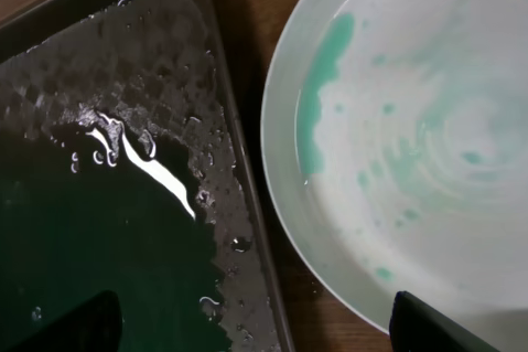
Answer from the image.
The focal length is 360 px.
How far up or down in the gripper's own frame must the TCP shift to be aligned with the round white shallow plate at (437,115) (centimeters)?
Up by 3.0 cm
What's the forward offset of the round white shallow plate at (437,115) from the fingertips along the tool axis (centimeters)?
About 8.6 cm
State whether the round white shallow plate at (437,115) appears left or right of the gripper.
Right
